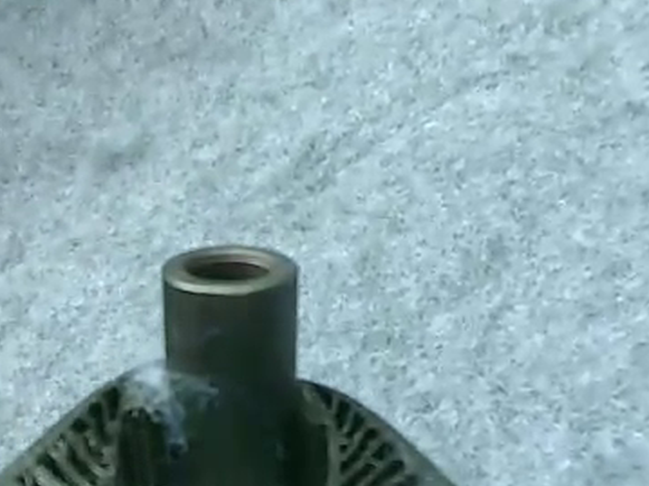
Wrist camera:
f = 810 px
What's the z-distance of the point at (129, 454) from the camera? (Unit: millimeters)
102 millimetres

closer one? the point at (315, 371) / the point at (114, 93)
The point at (315, 371)

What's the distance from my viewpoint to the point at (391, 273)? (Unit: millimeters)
190 millimetres

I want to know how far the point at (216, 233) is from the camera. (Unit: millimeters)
204 millimetres

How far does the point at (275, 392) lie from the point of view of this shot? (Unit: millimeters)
108 millimetres

